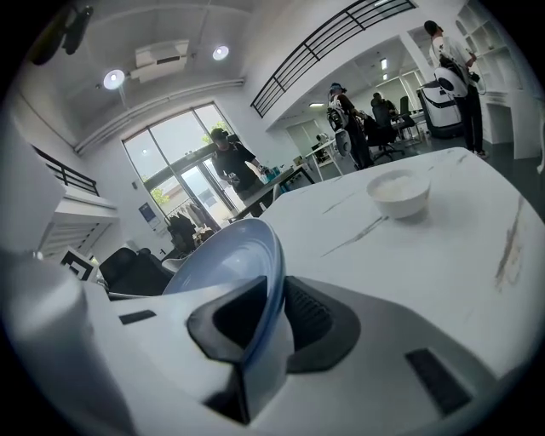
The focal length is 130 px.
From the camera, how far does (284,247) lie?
268 millimetres

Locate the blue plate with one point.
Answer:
[229, 260]

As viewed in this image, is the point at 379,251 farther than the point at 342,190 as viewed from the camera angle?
No

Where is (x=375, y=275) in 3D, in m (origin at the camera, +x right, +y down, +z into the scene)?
(0.111, 0.069, 0.117)

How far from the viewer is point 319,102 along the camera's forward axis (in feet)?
13.62

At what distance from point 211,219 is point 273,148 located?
140.98 inches

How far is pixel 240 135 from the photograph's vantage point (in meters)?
4.13

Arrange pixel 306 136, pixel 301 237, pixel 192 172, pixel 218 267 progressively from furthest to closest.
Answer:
pixel 306 136 → pixel 192 172 → pixel 301 237 → pixel 218 267

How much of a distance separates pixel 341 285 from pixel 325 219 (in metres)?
0.15

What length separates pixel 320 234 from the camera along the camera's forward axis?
0.24 m

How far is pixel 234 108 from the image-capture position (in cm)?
394.3

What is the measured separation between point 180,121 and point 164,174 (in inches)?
80.11

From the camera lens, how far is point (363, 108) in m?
4.42

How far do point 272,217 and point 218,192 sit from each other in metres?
4.01

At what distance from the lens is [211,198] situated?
12.494 ft

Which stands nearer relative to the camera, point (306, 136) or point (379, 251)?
point (379, 251)

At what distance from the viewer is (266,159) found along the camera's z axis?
15.228 feet

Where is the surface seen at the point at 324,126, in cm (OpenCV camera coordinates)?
(259.6, -494.4, 611.3)

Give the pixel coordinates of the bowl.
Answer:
(399, 191)
